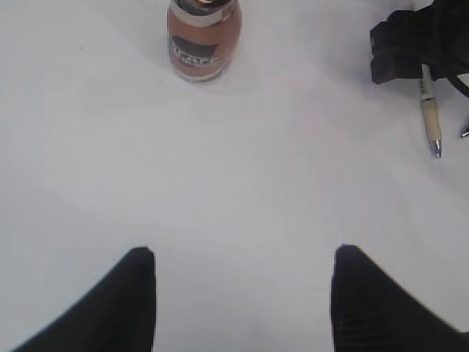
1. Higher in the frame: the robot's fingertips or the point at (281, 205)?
In the frame, the point at (281, 205) appears higher than the robot's fingertips.
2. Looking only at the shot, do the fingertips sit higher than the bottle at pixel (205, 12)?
No.
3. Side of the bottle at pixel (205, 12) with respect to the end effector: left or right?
The side of the gripper that the bottle at pixel (205, 12) is on is the left.
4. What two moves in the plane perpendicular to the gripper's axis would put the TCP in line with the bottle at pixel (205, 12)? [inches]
The alignment correction needed for the bottle at pixel (205, 12) in the gripper's frame is 0.9 inches to the left and 1.7 inches up.
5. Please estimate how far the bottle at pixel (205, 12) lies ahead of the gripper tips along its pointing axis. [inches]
Along where the gripper points, the separation between its tips and the bottle at pixel (205, 12) is 9.1 inches.
